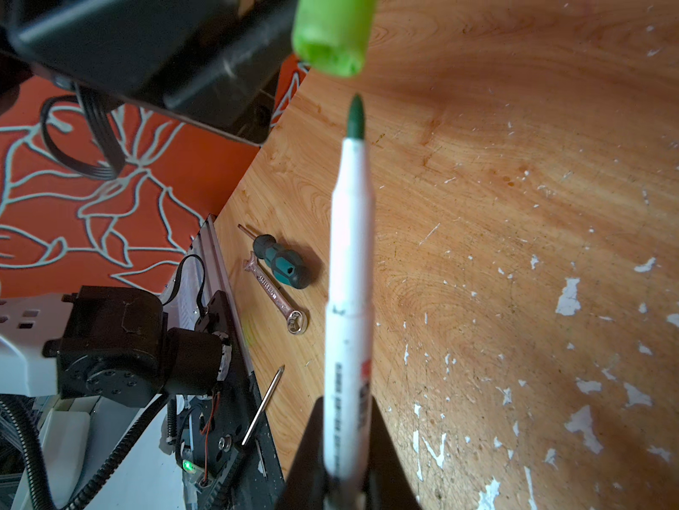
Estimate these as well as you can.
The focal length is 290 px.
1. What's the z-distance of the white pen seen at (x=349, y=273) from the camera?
About 5.5 cm from the camera.
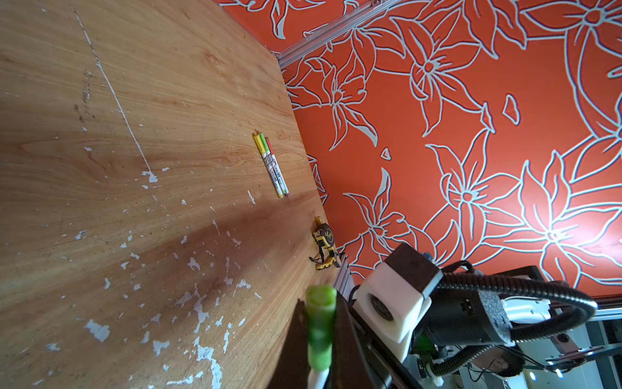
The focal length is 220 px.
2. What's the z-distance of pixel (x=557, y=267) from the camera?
About 65.5 cm from the camera.
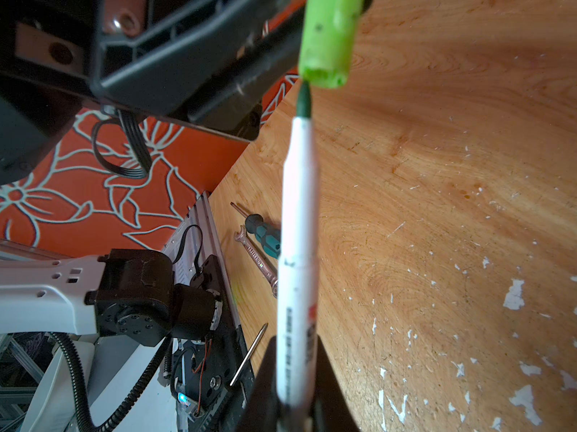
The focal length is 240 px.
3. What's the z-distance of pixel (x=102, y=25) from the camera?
About 7.2 cm from the camera.
